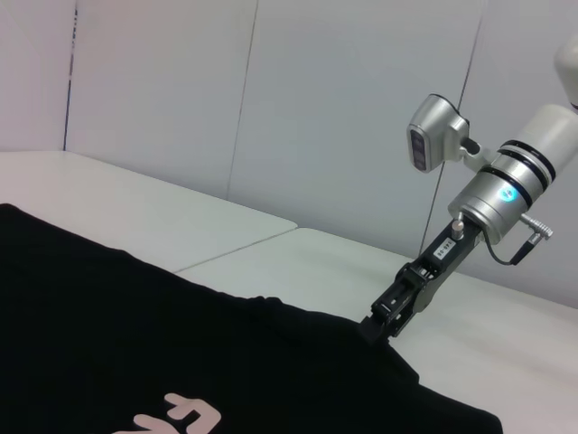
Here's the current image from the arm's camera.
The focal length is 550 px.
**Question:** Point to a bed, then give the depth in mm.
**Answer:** I don't see any bed in this image.

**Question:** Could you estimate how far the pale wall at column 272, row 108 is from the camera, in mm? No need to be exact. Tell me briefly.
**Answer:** 965 millimetres or so.

